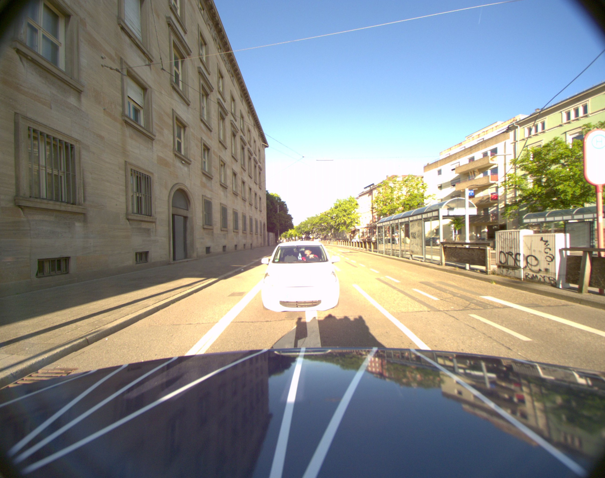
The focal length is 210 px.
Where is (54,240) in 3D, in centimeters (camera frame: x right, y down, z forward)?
(-744, -3, 635)

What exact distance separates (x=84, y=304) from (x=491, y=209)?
42.5 m

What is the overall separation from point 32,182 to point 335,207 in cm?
6725

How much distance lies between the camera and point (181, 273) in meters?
9.92

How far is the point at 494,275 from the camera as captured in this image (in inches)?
283

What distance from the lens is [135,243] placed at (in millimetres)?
9391

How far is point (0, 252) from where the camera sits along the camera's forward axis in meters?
5.20

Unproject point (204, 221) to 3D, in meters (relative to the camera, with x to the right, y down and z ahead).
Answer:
(-7.34, -1.44, 15.74)

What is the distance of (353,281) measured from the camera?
792 centimetres

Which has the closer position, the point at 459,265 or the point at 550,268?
the point at 550,268

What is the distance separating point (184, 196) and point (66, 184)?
6859mm

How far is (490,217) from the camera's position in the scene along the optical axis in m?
29.9

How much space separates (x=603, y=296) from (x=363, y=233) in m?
65.2

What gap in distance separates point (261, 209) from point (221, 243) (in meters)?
18.9

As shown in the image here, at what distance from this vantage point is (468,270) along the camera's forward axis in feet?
26.5

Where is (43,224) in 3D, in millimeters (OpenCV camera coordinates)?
(-7447, -482, 6082)

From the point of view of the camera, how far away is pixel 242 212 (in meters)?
25.5

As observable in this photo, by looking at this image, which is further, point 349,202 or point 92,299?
point 349,202

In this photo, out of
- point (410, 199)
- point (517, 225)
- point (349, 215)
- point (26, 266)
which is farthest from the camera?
point (349, 215)

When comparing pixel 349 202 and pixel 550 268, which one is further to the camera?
pixel 349 202

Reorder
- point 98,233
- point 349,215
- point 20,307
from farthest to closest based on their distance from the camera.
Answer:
point 349,215
point 98,233
point 20,307

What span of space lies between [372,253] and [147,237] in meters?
16.0

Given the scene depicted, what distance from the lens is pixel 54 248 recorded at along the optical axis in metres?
6.34
